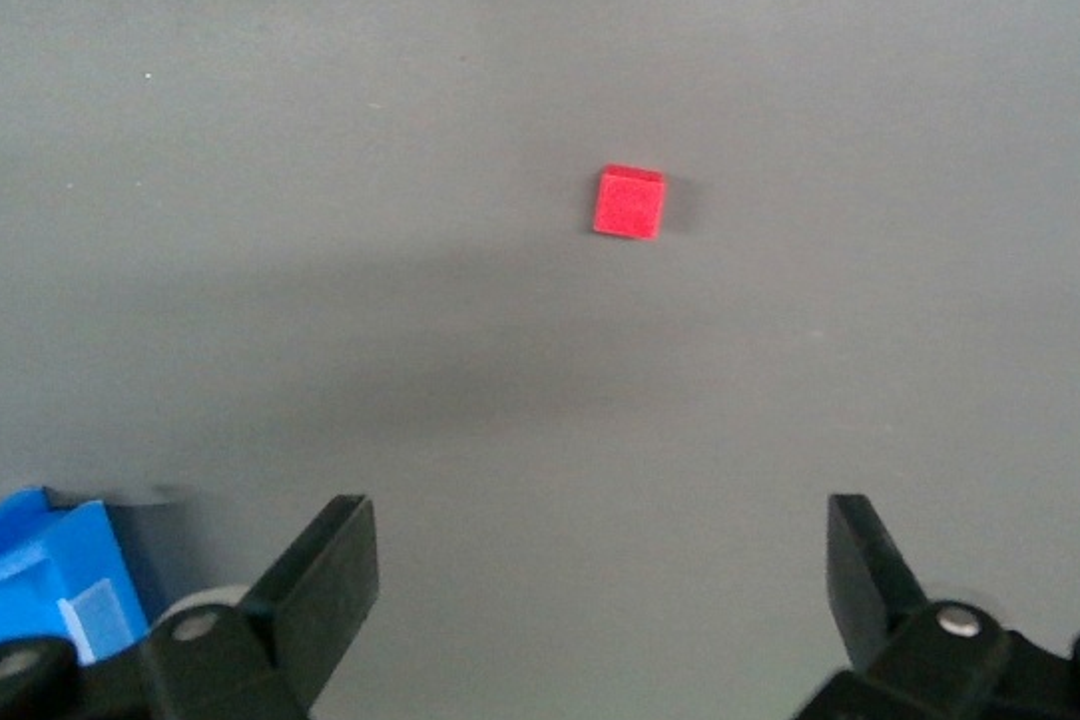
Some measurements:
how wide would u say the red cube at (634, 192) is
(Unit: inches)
1.5 in
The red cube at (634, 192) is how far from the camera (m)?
0.465 m
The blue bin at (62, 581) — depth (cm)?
48.4 cm
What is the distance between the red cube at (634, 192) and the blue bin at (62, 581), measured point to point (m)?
0.437 m
